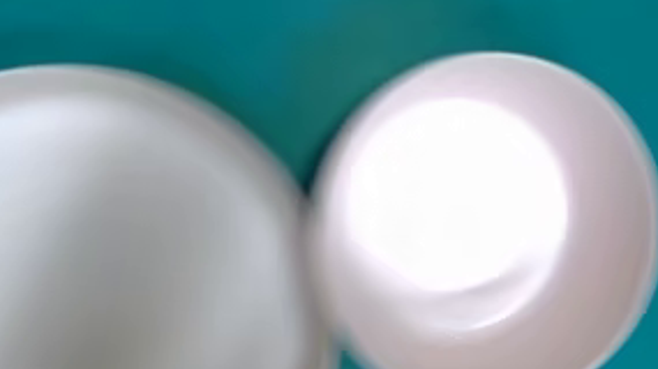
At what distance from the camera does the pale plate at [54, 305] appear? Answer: 27.7 centimetres
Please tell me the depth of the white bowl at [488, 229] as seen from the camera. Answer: 29.0 centimetres
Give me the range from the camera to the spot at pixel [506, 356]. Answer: 28.4 centimetres
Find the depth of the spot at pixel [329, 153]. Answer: 28.7 centimetres
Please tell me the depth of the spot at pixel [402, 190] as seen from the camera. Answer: 28.4 centimetres
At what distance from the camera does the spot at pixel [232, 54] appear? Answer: 28.2 centimetres
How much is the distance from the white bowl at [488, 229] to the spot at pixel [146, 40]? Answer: 14.7 centimetres
